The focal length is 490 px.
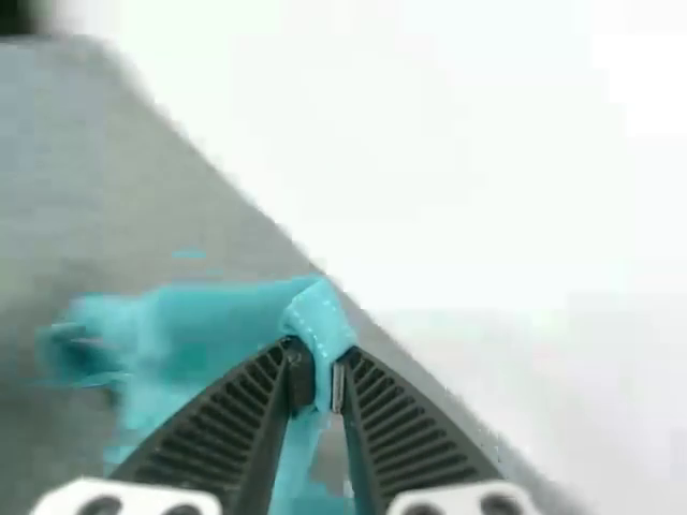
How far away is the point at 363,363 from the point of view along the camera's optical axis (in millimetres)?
116

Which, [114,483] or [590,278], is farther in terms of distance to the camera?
[590,278]

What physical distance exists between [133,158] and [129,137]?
0.113ft

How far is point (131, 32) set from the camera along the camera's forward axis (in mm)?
505

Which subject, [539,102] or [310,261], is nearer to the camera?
[539,102]

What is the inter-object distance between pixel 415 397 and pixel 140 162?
51.3 cm

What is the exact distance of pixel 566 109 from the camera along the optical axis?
0.302 metres

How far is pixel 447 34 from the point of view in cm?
31.7

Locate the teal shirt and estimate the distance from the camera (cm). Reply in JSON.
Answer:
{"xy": [312, 315], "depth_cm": 13.2}

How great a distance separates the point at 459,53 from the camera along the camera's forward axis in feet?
1.043

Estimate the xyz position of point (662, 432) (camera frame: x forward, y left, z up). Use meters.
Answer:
(0.391, -0.261, -0.145)

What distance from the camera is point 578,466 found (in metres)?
0.451

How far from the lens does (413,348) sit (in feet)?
1.625

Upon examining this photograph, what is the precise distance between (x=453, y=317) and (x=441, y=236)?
85mm

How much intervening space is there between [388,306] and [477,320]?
9.1cm

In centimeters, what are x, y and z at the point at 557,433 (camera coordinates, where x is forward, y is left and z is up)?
(44.9, -20.1, -16.6)

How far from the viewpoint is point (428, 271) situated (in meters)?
0.445

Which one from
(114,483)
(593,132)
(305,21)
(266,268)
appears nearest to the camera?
(114,483)
